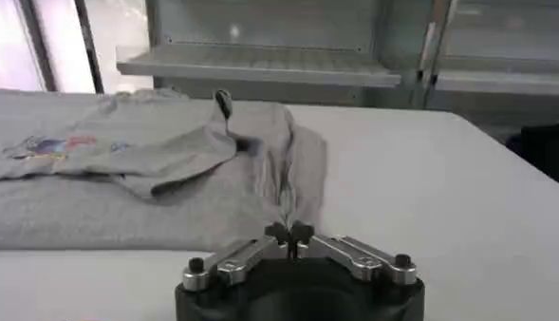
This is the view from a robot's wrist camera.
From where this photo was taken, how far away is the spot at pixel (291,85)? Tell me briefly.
From the viewpoint of this photo, the spot at pixel (291,85) is 1.353m away.
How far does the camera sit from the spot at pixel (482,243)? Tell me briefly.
The depth of the spot at pixel (482,243) is 0.233m.
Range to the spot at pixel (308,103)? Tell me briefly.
Measured from the camera, the spot at pixel (308,103) is 1.408m away.
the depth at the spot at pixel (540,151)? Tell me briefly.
Measured from the camera, the spot at pixel (540,151) is 1.155m away.
